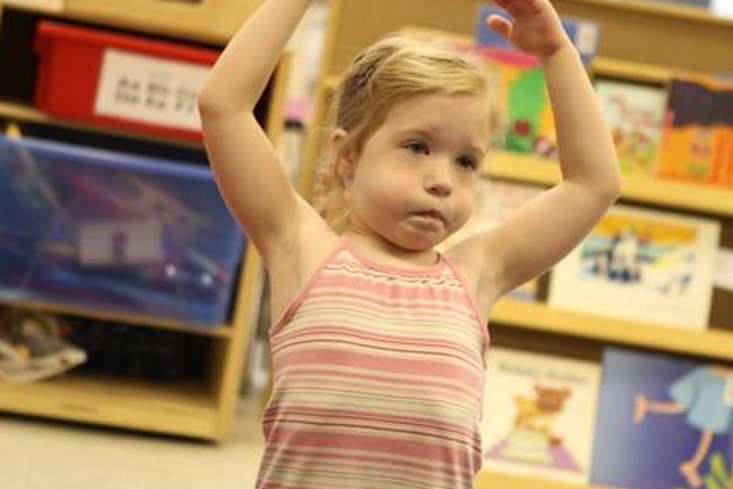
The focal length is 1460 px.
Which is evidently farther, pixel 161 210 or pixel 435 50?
pixel 161 210

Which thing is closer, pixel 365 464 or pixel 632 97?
pixel 365 464

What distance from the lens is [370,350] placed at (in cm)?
128

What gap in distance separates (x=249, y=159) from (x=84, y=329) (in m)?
1.81

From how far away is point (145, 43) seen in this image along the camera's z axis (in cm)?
267

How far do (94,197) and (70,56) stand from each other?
0.26 meters

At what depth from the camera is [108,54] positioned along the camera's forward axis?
2.67 metres

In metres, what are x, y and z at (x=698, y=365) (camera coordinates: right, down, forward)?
(0.66, 0.24, 2.90)

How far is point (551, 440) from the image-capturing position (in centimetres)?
283

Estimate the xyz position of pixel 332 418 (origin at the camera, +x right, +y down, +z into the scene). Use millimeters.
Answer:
(-29, 149, 1258)

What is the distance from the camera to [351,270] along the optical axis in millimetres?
1313

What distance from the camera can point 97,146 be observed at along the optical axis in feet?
9.79

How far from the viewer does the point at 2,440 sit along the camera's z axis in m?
2.52

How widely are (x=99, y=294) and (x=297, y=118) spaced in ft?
3.00

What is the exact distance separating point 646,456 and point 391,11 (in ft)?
3.37

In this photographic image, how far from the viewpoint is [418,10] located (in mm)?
2989

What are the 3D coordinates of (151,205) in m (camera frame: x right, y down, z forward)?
(-0.40, -0.07, 2.73)

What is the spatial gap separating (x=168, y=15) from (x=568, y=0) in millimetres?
819

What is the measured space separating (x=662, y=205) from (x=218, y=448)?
1001mm

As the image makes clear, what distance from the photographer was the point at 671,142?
2.88 m

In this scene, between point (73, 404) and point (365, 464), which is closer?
point (365, 464)
